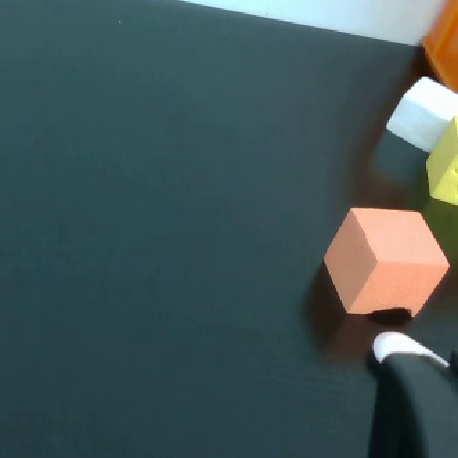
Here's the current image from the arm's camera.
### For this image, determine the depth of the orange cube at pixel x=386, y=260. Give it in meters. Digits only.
0.375

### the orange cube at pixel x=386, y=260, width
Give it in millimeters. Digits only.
57

